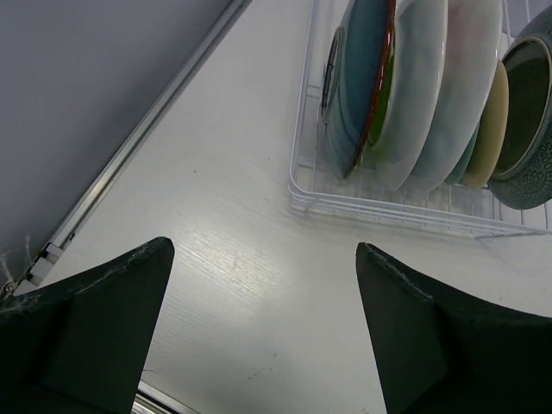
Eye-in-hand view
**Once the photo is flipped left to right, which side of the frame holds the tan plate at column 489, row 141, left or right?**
left

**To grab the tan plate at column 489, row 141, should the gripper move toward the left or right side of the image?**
right

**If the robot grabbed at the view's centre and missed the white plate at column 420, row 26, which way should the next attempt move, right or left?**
right

